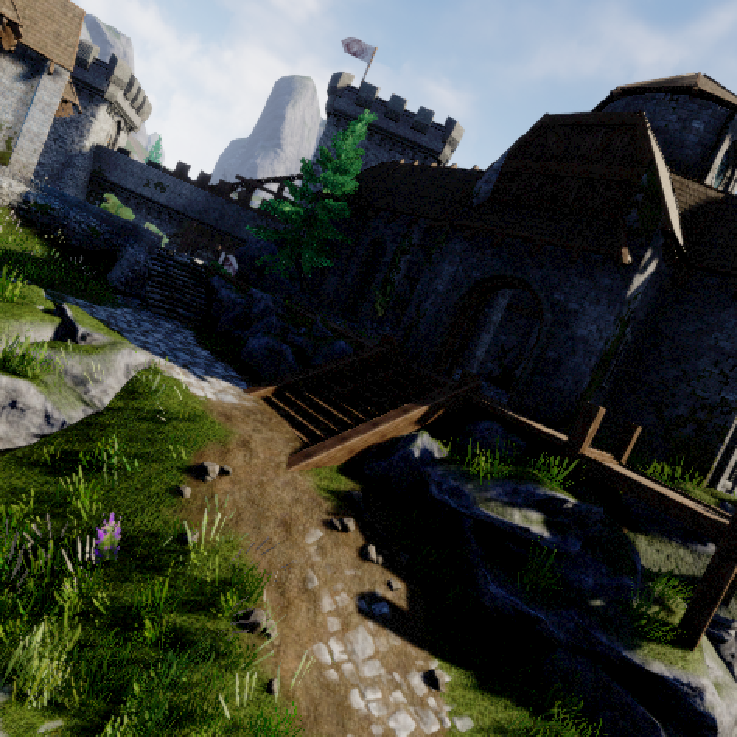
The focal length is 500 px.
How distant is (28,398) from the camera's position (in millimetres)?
7760

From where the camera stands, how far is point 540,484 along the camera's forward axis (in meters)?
9.56

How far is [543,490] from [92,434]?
8155 millimetres

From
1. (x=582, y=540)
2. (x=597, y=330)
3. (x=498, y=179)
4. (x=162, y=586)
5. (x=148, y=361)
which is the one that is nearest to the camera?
(x=162, y=586)

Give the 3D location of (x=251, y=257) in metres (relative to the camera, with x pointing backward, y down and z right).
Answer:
(-23.88, -5.44, -5.74)

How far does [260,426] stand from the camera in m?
10.4

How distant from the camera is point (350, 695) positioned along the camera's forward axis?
6724mm

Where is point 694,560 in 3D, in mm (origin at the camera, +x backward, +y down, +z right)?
(-11600, 4298, 7308)

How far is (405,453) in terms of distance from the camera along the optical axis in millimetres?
10198

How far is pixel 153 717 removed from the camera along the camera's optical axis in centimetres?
525

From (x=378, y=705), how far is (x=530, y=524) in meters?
4.03

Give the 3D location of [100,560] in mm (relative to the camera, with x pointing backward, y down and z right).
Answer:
(-6670, 2572, -3614)

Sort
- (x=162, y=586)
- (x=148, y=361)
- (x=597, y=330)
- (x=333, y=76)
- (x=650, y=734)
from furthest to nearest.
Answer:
(x=333, y=76) > (x=597, y=330) > (x=148, y=361) > (x=650, y=734) > (x=162, y=586)

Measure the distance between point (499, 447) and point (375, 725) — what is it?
6.74m

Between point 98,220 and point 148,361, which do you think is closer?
point 148,361

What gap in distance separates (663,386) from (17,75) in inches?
1131

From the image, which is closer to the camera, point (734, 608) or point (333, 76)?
point (734, 608)

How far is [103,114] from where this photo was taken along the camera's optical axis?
133 feet

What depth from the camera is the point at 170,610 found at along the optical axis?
6.46m

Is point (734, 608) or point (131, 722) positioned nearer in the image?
point (131, 722)

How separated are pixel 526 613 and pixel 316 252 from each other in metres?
17.3

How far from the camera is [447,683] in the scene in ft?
25.8

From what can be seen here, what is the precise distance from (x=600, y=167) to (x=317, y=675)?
47.3ft
